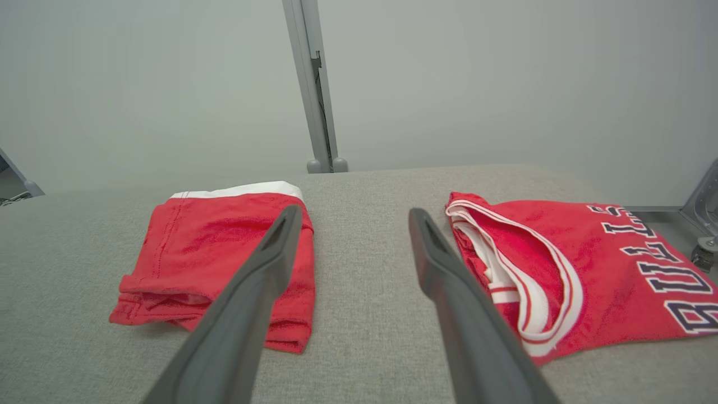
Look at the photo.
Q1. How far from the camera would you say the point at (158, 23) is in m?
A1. 0.564

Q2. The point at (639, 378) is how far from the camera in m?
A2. 0.176

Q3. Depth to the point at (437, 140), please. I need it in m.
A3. 0.683

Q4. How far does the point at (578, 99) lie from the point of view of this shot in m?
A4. 0.597

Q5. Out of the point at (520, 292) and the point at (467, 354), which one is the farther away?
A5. point at (520, 292)

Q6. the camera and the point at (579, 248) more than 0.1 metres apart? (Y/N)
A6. Y.

